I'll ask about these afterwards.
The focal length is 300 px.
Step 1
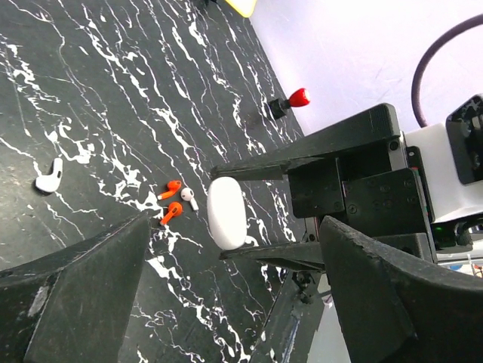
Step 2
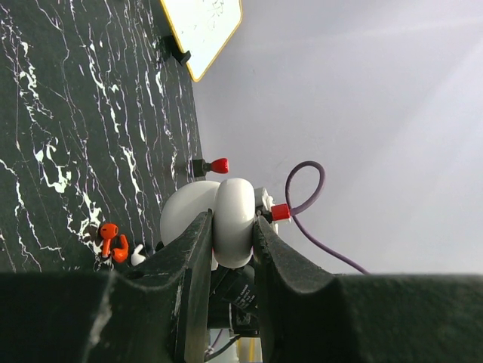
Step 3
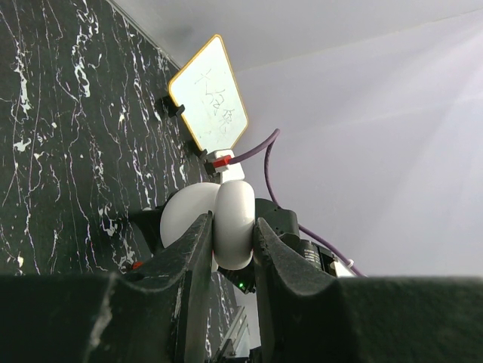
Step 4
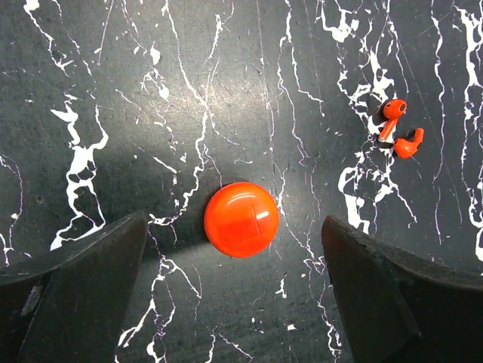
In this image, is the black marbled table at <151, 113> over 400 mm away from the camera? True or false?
False
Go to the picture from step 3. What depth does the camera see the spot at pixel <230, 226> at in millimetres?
136
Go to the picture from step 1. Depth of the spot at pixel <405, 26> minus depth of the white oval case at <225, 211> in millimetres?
396
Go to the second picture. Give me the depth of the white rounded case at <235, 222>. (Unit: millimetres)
136
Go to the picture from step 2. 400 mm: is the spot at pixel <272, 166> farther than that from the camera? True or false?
True
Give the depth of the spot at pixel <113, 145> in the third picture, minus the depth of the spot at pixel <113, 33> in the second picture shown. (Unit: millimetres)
83
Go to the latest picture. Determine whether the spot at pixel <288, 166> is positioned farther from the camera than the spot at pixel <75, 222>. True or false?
True
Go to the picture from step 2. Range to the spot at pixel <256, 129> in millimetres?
778
